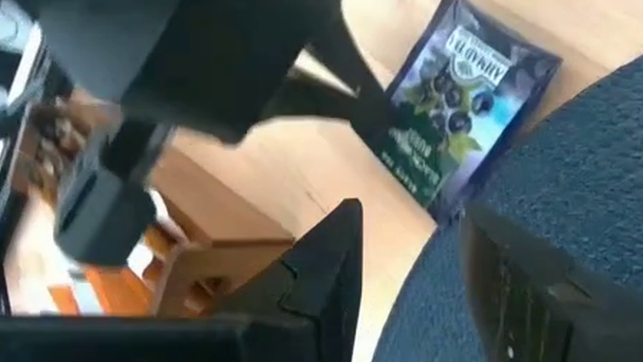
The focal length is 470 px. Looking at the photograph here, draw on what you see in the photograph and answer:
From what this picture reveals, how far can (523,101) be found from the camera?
161 millimetres

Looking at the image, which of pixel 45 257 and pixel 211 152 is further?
pixel 45 257

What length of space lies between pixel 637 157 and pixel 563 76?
38 mm

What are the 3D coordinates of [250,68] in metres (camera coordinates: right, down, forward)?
(-0.015, -0.024, 0.100)

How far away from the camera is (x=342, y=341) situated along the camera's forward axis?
7.8 centimetres

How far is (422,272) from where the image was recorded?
18.7cm

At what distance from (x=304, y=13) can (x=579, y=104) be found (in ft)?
0.335

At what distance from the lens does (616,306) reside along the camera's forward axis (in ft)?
0.192

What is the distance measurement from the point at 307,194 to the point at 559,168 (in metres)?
0.126

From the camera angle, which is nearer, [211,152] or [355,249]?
[355,249]

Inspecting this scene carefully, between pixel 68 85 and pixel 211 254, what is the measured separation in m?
0.363

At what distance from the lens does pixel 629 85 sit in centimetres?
13.6

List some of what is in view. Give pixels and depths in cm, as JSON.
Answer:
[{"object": "sachet", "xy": [467, 95], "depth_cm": 17.7}]

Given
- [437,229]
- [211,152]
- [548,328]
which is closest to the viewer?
[548,328]

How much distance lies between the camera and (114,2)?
88mm

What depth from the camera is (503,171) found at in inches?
6.52

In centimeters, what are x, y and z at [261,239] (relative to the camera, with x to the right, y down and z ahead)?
(-2.8, 2.8, 23.3)

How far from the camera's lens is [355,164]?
22.0 cm
